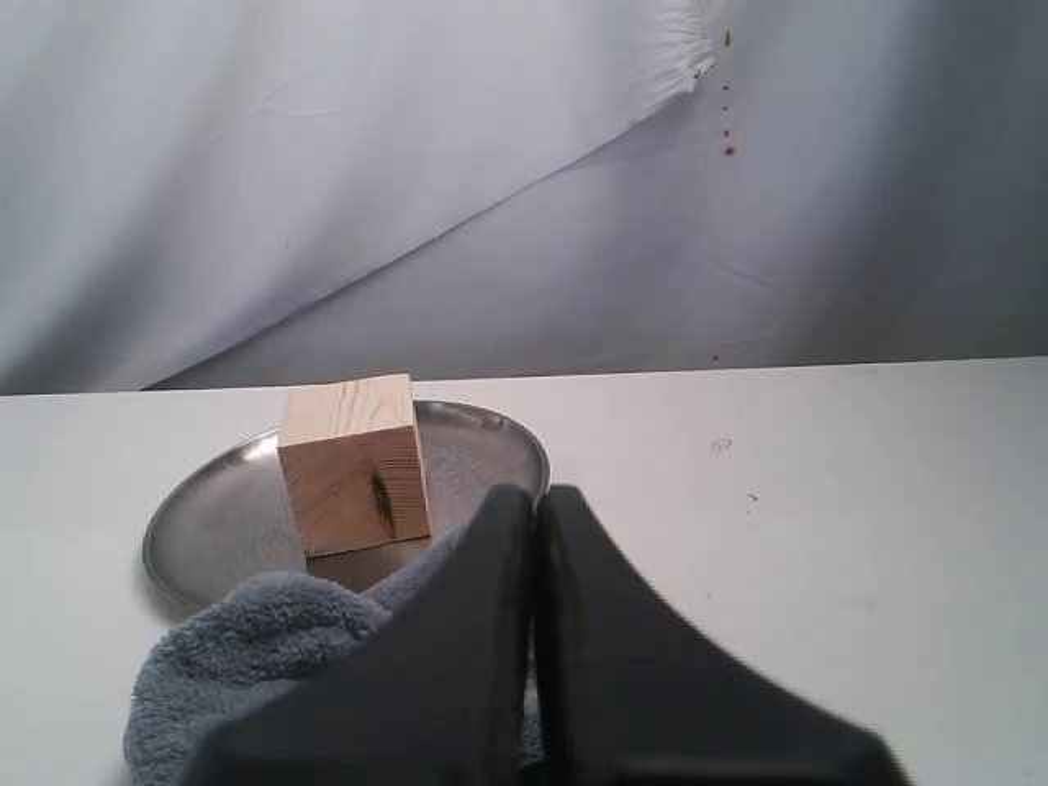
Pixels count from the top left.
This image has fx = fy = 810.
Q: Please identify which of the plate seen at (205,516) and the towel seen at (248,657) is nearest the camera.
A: The towel
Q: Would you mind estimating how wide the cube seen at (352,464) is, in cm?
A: Roughly 8.0 centimetres
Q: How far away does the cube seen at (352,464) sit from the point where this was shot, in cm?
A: Roughly 48.4 centimetres
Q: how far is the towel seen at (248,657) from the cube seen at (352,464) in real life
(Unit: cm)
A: Roughly 20.8 centimetres
